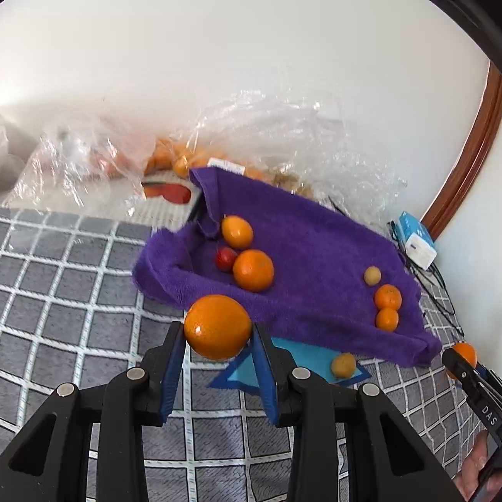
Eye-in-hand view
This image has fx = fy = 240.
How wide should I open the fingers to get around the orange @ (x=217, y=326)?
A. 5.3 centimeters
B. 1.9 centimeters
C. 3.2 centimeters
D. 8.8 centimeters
C
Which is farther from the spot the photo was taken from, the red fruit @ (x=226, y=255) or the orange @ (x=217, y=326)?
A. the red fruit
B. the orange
A
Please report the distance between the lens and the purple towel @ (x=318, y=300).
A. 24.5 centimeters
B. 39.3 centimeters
A
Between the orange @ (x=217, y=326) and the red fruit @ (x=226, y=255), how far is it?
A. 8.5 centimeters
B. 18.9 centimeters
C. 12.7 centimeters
C
